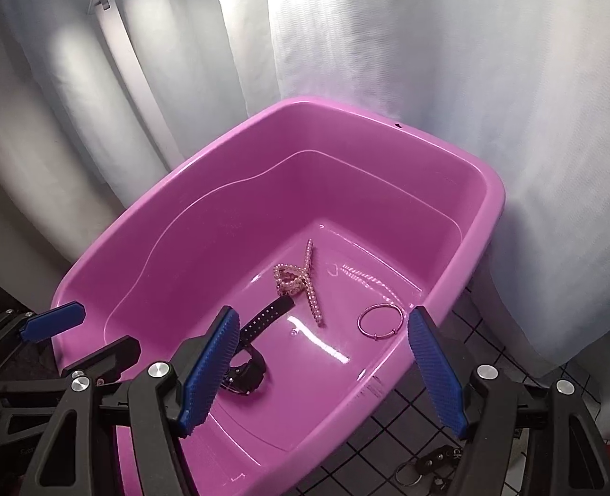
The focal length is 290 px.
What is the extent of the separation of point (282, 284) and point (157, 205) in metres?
0.167

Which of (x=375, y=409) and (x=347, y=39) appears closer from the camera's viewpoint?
(x=375, y=409)

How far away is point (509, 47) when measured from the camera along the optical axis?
136 mm

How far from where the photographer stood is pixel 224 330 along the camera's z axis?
0.326ft

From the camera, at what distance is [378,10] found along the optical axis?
0.518 ft

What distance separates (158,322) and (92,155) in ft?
0.830

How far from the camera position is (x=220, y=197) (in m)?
0.300

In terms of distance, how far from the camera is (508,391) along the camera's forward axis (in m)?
0.059

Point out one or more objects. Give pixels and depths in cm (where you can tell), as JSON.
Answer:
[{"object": "thin ring-shaped hoop", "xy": [381, 321]}, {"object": "black watch", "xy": [256, 323], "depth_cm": 34.0}, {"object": "pearl hair clip", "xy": [303, 280], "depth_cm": 34.9}, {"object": "pink plastic tub", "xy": [190, 214], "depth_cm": 28.3}, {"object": "small key ring", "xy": [429, 464]}]

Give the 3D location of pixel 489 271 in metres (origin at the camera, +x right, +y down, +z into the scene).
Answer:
(0.195, 0.026, 0.266)

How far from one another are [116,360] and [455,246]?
0.271 meters

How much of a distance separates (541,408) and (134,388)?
0.118 metres

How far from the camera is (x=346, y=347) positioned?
1.035ft

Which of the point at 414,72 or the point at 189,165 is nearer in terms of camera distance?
the point at 414,72

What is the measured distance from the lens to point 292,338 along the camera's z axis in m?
0.334

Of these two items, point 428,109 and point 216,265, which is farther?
point 216,265

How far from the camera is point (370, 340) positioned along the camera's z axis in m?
0.315

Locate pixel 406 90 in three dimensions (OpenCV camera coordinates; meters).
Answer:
(0.087, -0.138, 0.217)
